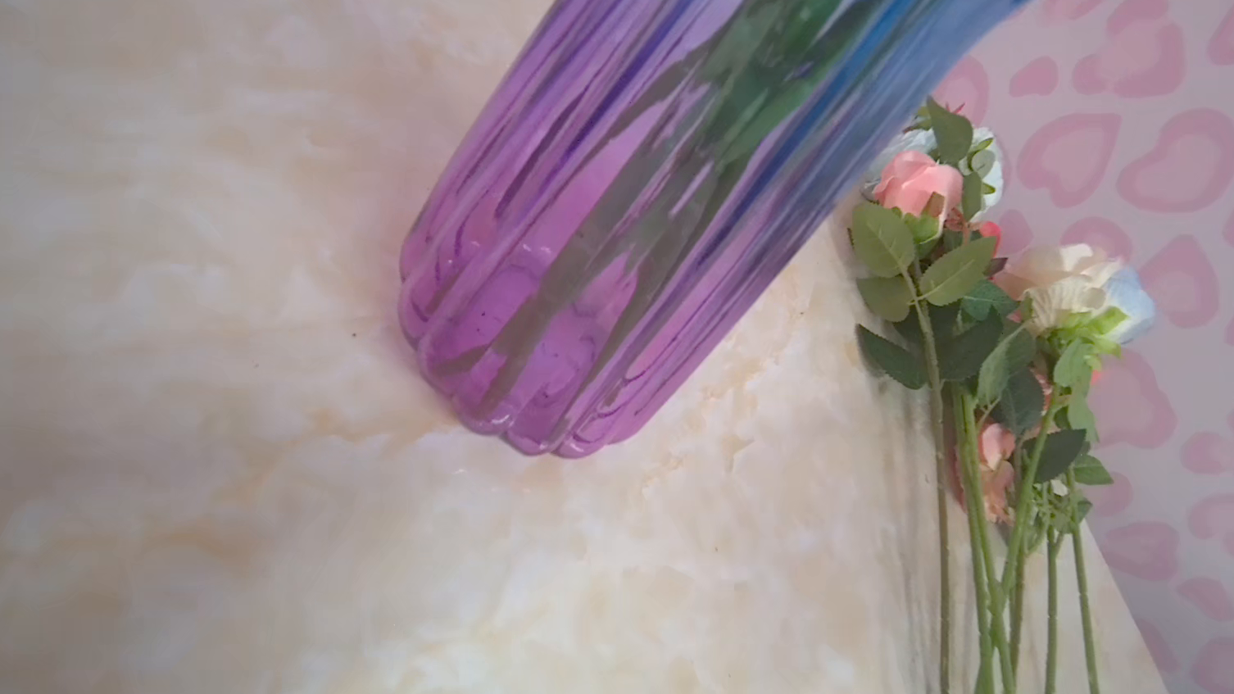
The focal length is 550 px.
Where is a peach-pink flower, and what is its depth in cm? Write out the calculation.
Pixel: (917, 179)
Edge pixels: (910, 213), (933, 159)
Size in pixels = sqrt((933 - 910)**2 + (213 - 159)**2) = 59 px
Physical size ~ 3.8 cm
Depth = focal length * physical size / size in pixels = 550 * 3.8 / 59 = 35.4 cm
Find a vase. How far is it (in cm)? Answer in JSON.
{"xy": [720, 70], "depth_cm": 12.2}
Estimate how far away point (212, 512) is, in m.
0.15
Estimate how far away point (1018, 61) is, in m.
0.50
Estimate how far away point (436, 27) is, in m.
0.26
